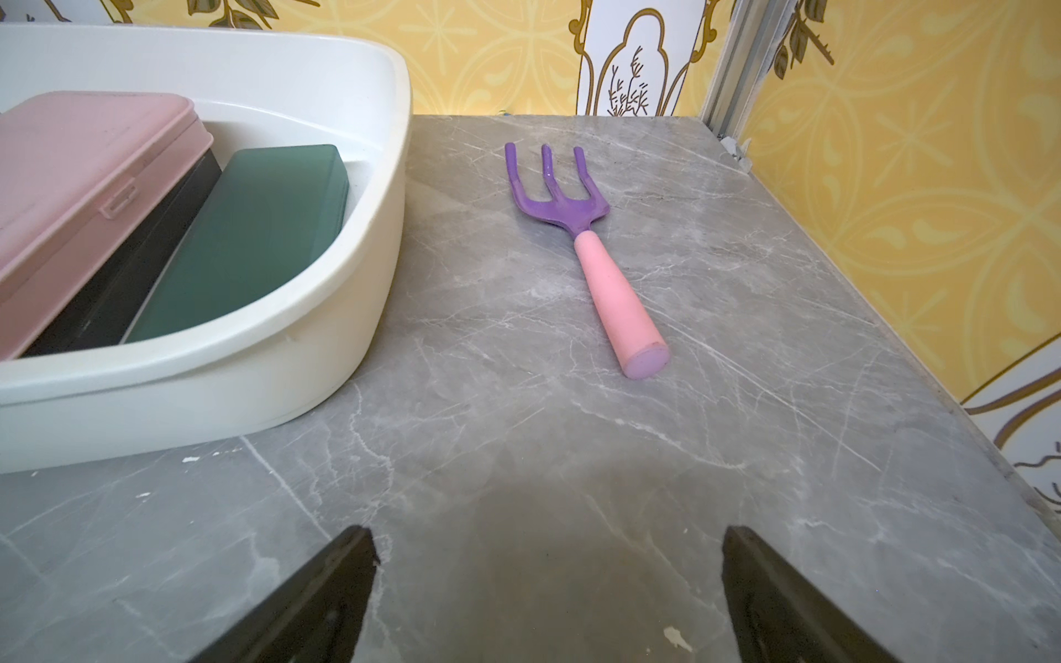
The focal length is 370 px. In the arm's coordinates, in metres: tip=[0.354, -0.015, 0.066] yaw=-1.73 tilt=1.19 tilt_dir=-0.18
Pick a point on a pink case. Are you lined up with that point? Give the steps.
Pink case: pixel (97, 153)
Spot straight below the gripper: (528, 594)
Gap right in the image ~ -0.236 m
Gap up in the image ~ 0.169 m
Image right, in the arm's axes = (cos(yaw), sin(yaw)) = (cos(-1.73), sin(-1.73)) = (-0.159, -0.987)
Image up, in the arm's axes = (-sin(yaw), cos(yaw)) = (0.987, -0.159)
Move = gap right * image right + gap up * image up = -0.236 * (-0.159, -0.987) + 0.169 * (0.987, -0.159) = (0.204, 0.206) m
New position = tip + move = (0.354, -0.015) + (0.204, 0.206) = (0.558, 0.191) m
Distance to move = sqrt(0.204**2 + 0.206**2) = 0.290 m
Lined up (within 0.02 m)? 0.290 >= 0.02, so no
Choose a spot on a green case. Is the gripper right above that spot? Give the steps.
Green case: pixel (267, 224)
Spot straight below the gripper: (528, 594)
Gap right in the image ~ -0.159 m
Gap up in the image ~ 0.161 m
Image right, in the arm's axes = (cos(yaw), sin(yaw)) = (cos(-1.73), sin(-1.73)) = (-0.159, -0.987)
Image up, in the arm's axes = (-sin(yaw), cos(yaw)) = (0.987, -0.159)
Move = gap right * image right + gap up * image up = -0.159 * (-0.159, -0.987) + 0.161 * (0.987, -0.159) = (0.184, 0.131) m
New position = tip + move = (0.354, -0.015) + (0.184, 0.131) = (0.538, 0.116) m
Distance to move = sqrt(0.184**2 + 0.131**2) = 0.226 m
Lined up (within 0.02 m)? 0.226 >= 0.02, so no
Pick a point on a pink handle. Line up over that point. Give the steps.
Pink handle: pixel (642, 353)
Spot straight below the gripper: (528, 594)
Gap right in the image ~ 0.055 m
Gap up in the image ~ 0.095 m
Image right, in the arm's axes = (cos(yaw), sin(yaw)) = (cos(-1.73), sin(-1.73)) = (-0.159, -0.987)
Image up, in the arm's axes = (-sin(yaw), cos(yaw)) = (0.987, -0.159)
Move = gap right * image right + gap up * image up = 0.055 * (-0.159, -0.987) + 0.095 * (0.987, -0.159) = (0.085, -0.069) m
New position = tip + move = (0.354, -0.015) + (0.085, -0.069) = (0.439, -0.084) m
Distance to move = sqrt(0.085**2 + (-0.069)**2) = 0.109 m
Lined up before moving (within 0.02 m)? 0.109 >= 0.02, so no
